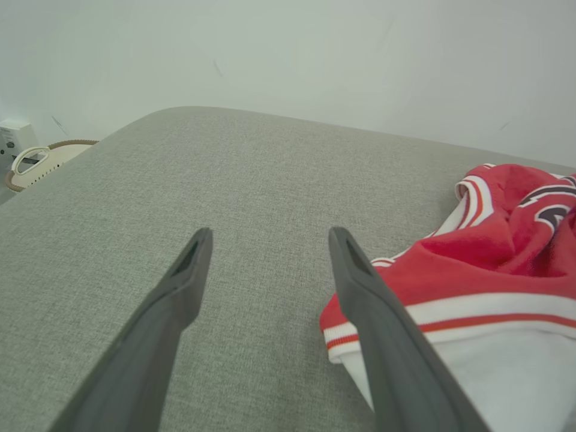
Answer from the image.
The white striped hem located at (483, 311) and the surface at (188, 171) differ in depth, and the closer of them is the white striped hem located at (483, 311).
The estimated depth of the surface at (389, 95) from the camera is 54.9 centimeters.
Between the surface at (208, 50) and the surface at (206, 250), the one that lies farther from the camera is the surface at (208, 50).
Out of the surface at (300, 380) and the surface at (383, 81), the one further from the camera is the surface at (383, 81).
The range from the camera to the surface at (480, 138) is 57.2 centimeters.
